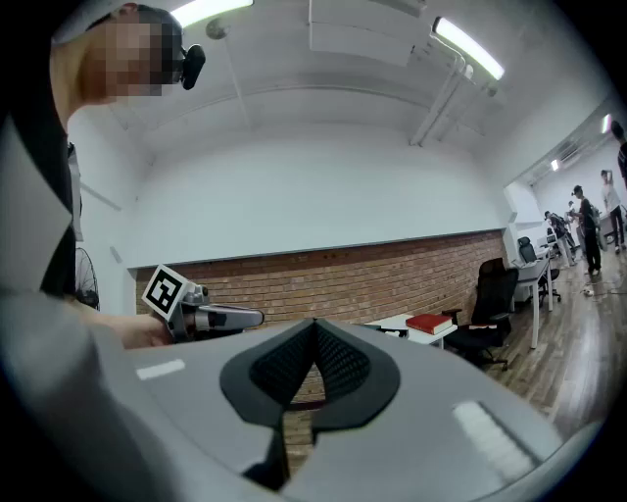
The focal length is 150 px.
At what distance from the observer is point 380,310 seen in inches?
47.03

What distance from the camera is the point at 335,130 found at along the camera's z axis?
1580mm

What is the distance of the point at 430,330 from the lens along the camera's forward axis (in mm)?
649

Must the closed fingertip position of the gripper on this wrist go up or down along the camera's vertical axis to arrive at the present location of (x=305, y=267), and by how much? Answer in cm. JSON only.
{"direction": "down", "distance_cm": 11.8}

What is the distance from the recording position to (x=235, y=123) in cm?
142.7

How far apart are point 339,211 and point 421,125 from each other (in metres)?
1.725

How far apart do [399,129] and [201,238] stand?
9.592 feet

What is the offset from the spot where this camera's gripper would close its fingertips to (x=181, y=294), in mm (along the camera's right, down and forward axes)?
(-197, 19, 67)

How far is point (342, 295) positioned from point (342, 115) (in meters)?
2.202

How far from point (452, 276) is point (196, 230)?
2701mm

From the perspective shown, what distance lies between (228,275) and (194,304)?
3.941 ft

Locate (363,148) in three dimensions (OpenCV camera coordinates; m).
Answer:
(0.568, -1.173, 1.519)

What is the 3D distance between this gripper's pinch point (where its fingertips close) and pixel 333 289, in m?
1.175

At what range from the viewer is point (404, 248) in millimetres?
1361

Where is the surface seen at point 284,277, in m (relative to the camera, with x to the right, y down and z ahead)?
(-0.269, 0.261, 1.237)

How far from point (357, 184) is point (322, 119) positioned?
1.155 metres

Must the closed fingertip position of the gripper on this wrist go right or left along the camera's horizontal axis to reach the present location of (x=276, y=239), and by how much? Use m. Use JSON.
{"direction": "left", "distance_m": 0.311}

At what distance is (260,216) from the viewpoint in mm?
1220

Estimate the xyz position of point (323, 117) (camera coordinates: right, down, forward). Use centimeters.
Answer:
(10.3, -171.8, 157.8)

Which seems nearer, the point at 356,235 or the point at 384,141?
the point at 356,235

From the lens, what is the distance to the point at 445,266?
4.382 ft

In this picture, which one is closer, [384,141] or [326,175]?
[326,175]

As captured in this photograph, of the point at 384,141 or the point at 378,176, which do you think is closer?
the point at 378,176

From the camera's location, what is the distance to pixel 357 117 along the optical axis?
159.3 centimetres

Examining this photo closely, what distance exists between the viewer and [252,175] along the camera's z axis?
1.327m
